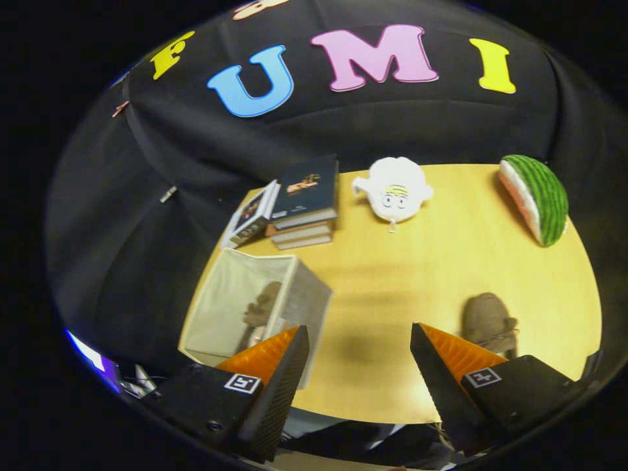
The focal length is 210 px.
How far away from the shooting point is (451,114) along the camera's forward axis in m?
0.51

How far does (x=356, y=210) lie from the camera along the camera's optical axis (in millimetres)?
598

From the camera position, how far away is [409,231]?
477 millimetres

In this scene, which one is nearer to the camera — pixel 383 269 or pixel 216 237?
pixel 383 269

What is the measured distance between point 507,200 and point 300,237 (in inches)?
23.00

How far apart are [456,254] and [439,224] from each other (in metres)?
0.11

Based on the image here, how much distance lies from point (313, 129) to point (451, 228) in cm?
59.1

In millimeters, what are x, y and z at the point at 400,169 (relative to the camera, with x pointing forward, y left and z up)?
(477, -204, 190)

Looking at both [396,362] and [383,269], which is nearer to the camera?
[396,362]

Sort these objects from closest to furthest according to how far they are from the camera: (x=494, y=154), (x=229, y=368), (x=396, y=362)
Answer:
1. (x=229, y=368)
2. (x=396, y=362)
3. (x=494, y=154)

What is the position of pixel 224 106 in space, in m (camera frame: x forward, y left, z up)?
(0.629, 0.379, 0.557)

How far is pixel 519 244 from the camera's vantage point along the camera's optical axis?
317 millimetres

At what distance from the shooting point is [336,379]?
0.32 m

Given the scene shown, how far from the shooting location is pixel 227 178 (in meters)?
0.93

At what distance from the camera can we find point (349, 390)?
29.5cm

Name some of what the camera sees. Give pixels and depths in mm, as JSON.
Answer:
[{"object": "brown shoe", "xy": [488, 320], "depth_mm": 220}, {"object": "wooden table", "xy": [405, 275], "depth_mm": 411}, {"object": "storage box", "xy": [222, 307], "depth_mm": 414}, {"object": "watermelon-slice toy", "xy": [536, 196], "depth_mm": 252}, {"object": "white plush toy", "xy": [394, 188], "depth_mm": 457}]

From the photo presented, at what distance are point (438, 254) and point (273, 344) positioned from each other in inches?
16.34

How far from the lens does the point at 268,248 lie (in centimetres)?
65.2
